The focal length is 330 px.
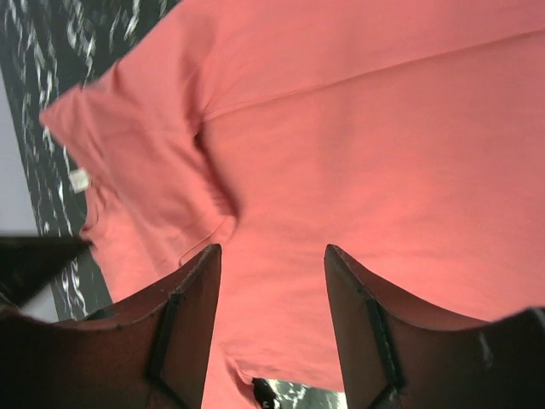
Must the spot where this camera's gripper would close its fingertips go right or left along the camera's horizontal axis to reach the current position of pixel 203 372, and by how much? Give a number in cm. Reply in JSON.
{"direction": "left", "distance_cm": 2.3}

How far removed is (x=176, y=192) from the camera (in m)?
0.368

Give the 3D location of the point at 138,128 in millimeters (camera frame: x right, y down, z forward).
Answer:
(-153, -89, 369)

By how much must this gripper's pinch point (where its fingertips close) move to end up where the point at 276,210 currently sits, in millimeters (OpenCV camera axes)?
(2, -17, 160)

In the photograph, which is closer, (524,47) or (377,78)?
(524,47)

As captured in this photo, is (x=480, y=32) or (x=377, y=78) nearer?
(x=480, y=32)

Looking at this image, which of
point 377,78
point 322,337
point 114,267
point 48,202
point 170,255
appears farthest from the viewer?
point 48,202

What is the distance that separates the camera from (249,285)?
0.350 metres

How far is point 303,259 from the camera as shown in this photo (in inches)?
12.06

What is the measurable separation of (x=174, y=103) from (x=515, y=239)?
309 millimetres

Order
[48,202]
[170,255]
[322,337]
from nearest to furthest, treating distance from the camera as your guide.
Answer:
[322,337], [170,255], [48,202]

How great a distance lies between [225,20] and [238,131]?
9.4cm

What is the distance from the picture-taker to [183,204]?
368 mm

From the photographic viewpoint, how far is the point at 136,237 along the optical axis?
0.434 metres

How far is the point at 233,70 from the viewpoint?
0.297m

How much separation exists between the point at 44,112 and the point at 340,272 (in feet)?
1.750

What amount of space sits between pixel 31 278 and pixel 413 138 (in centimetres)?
31.9

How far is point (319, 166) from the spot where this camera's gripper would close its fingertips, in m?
0.143

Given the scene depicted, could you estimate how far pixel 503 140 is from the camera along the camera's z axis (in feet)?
0.679

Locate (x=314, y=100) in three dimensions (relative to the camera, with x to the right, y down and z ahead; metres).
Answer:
(0.031, -0.086, 0.265)

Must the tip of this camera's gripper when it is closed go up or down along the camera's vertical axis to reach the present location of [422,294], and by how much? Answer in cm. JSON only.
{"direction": "down", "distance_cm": 4.7}

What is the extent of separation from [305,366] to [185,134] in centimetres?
26.5

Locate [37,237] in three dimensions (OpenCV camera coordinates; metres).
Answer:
(-0.231, 0.028, 0.318)

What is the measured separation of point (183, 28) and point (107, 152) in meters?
0.181

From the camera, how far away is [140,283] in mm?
455

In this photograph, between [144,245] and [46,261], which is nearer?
[46,261]

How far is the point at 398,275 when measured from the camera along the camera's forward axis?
263 mm
